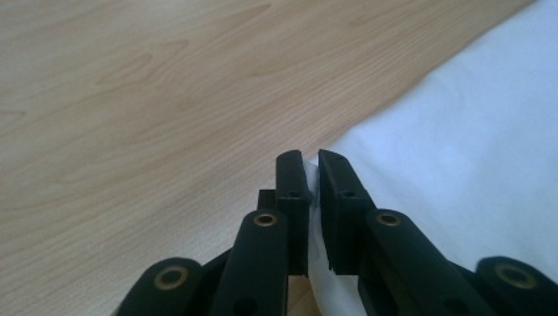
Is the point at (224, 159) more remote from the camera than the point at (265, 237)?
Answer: yep
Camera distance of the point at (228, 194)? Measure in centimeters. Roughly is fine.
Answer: 14 cm
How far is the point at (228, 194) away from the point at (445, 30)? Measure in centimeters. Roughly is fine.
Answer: 21 cm
